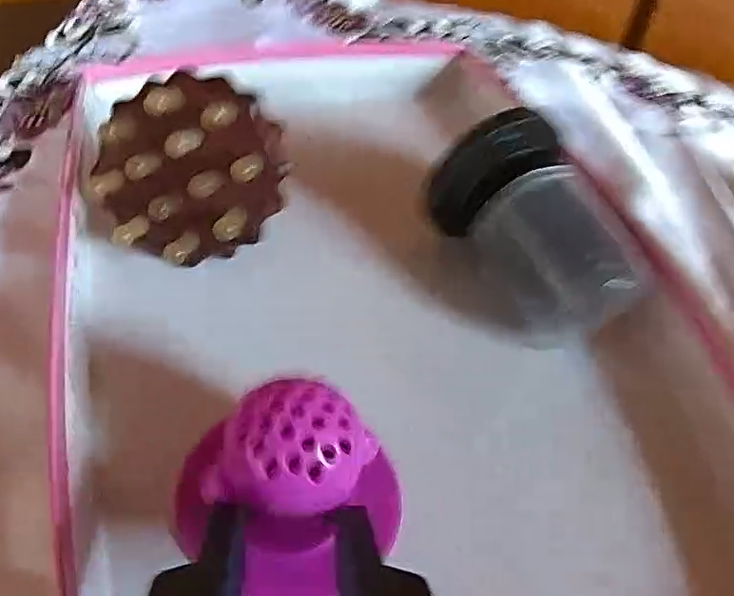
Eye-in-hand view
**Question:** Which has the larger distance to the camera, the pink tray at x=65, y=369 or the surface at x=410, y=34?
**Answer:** surface at x=410, y=34

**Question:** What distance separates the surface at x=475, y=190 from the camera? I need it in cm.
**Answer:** 17.8

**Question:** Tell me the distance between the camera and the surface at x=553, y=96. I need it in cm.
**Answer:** 33.3

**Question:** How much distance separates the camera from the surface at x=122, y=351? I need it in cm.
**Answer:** 16.3

